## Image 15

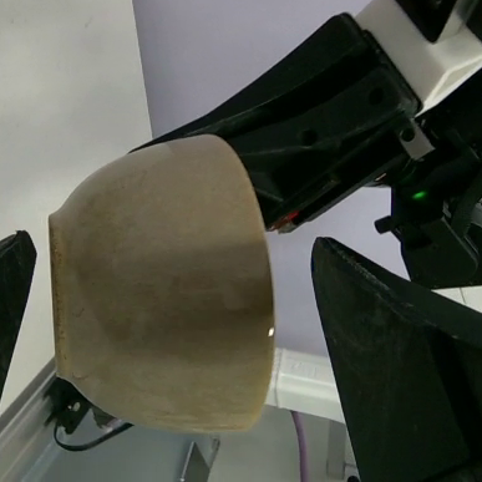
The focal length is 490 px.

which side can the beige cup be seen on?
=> left
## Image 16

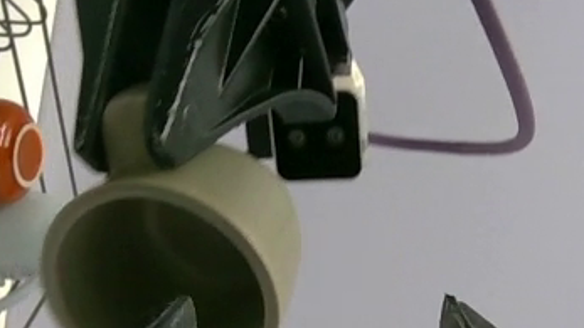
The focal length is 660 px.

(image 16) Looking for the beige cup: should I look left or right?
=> left
